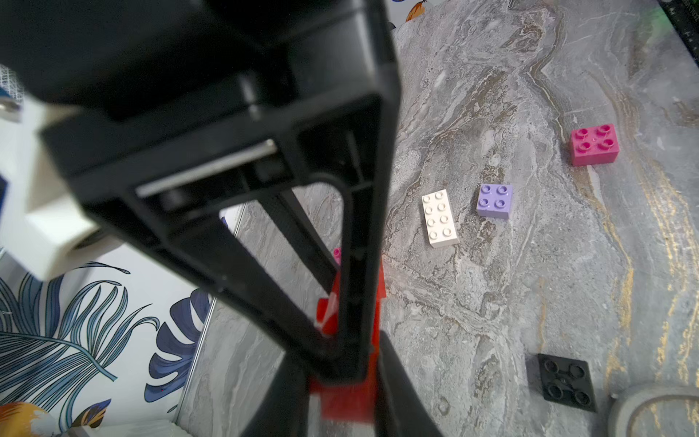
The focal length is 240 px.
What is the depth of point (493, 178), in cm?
30.6
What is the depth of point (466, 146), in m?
0.344
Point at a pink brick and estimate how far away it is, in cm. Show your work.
Position in the image: (594, 146)
Opposite edges: (592, 127), (596, 164)
Size in the image = sqrt((596 - 592)**2 + (164 - 127)**2) = 37 px
Actual size ~ 3.6 cm
Distance = focal length * actual size / size in the image = 240 * 3.6 / 37 = 23.4 cm
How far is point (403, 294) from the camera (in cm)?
31.1
